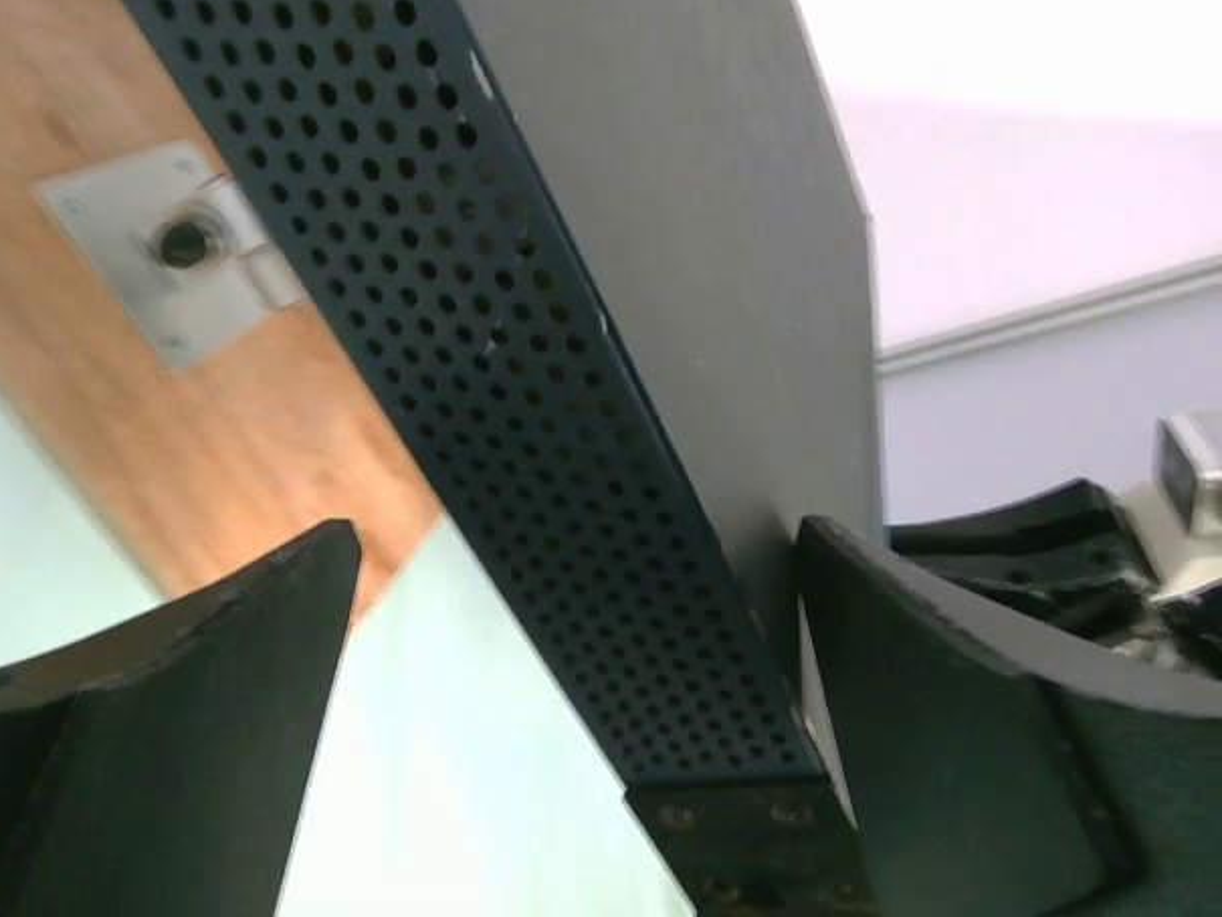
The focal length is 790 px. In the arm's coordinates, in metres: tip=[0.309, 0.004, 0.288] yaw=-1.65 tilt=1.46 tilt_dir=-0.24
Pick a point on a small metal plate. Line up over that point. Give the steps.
Small metal plate: pixel (172, 251)
Going straight down, the gripper lands at: (572, 532)
Gap right in the picture ~ 0.008 m, ignoring height (the point only appears left of the landing spot because of the viewpoint)
Gap up in the picture ~ 0.184 m
Picture right, in the arm's axes = (cos(yaw), sin(yaw)) = (cos(-1.65), sin(-1.65)) = (-0.079, -0.997)
Picture up, in the arm's axes = (-sin(yaw), cos(yaw)) = (0.997, -0.079)
Move = gap right * picture right + gap up * picture up = 0.008 * (-0.079, -0.997) + 0.184 * (0.997, -0.079) = (0.183, -0.023) m
Goal = tip + move = (0.309, 0.004) + (0.183, -0.023) = (0.492, -0.019) m
Length of the move = sqrt(0.183**2 + (-0.023)**2) = 0.184 m
Lined up before the move (within 0.02 m)? 0.184 >= 0.02, so no
